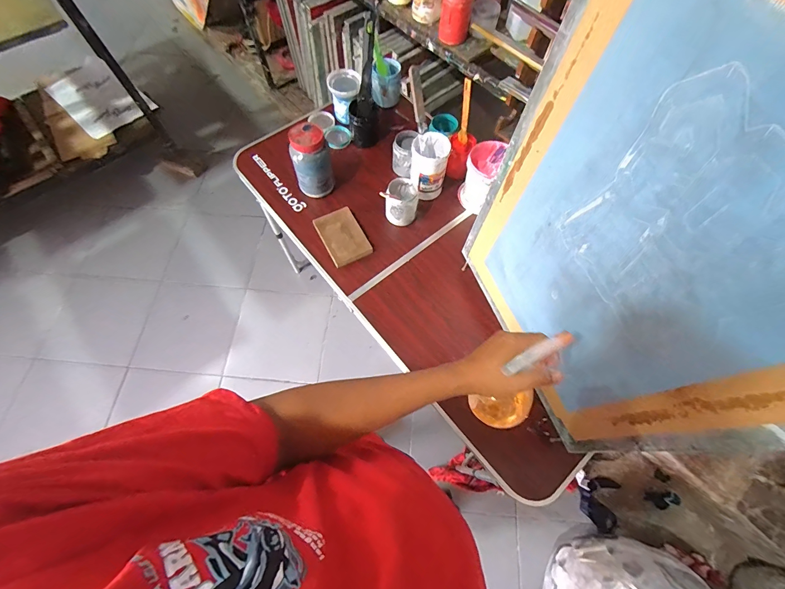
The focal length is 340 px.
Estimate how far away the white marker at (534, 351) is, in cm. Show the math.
Edges: (504, 373), (571, 334)
True size across the view ≈ 9.4 cm
Size in the image = sqrt((571 - 504)^2 + (373 - 334)^2) = 78 px
Depth = focal length * true size / size in the image = 340 * 9.4 / 78 = 41.0 cm
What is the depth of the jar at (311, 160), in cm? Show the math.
Edges: (301, 122), (322, 197)
True size across the view ≈ 20.4 cm
Size in the image = sqrt((322 - 301)^2 + (197 - 122)^2) = 78 px
Depth = focal length * true size / size in the image = 340 * 20.4 / 78 = 88.9 cm
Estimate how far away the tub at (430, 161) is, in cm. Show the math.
Edges: (432, 131), (428, 200)
True size across the view ≈ 19.0 cm
Size in the image = sqrt((432 - 428)^2 + (200 - 131)^2) = 69 px
Depth = focal length * true size / size in the image = 340 * 19.0 / 69 = 93.6 cm
